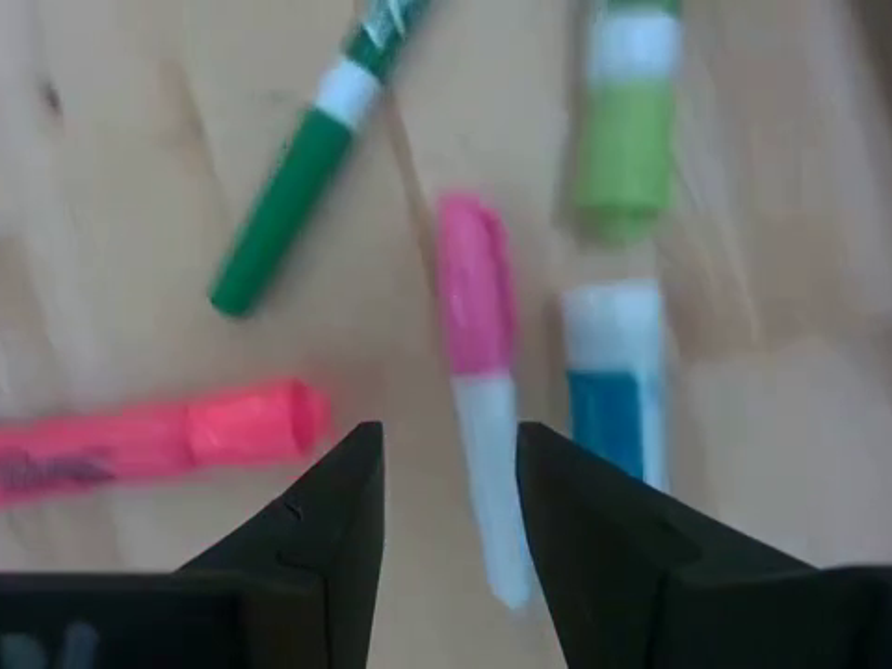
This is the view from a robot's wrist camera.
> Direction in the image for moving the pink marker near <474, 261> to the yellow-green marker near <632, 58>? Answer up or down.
up
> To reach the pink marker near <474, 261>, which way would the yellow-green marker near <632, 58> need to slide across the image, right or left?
left
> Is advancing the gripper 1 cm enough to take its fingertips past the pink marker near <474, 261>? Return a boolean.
false
